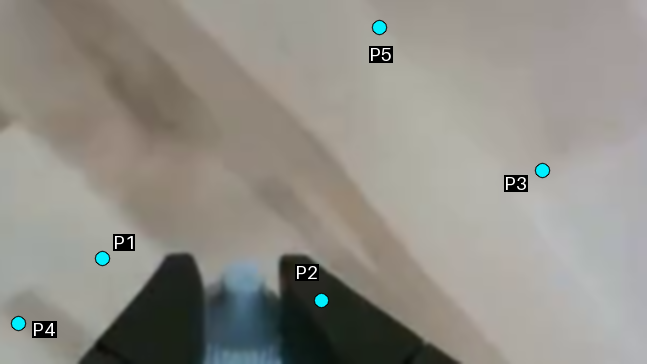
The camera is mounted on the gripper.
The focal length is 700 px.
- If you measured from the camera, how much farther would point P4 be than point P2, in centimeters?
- approx. 12.6cm
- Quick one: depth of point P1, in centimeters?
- approx. 20.0cm
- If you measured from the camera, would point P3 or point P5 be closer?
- point P5
